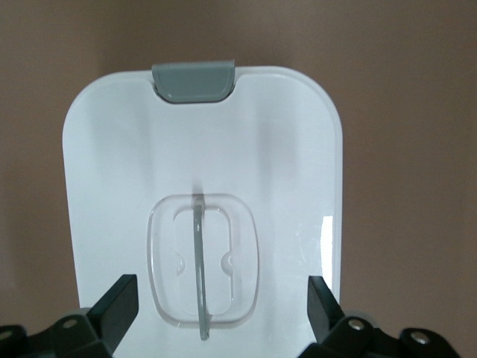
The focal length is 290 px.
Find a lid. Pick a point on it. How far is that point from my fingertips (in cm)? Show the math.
Where the fingertips would meet: at (222, 291), depth ≈ 16.4 cm
Lid: at (209, 199), depth ≈ 24.3 cm
Forward = object depth − fingertip depth = 24.3 − 16.4 = 7.9 cm
Right of the fingertips ≈ -1.6 cm
Down from the fingertips ≈ -4.8 cm
Distance = √(forward² + right² + down²) = √(7.9² + (-1.6)² + (-4.8)²) = 9.4 cm
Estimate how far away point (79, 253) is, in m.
0.26
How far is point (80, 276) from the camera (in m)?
0.26
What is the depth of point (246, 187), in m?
0.24
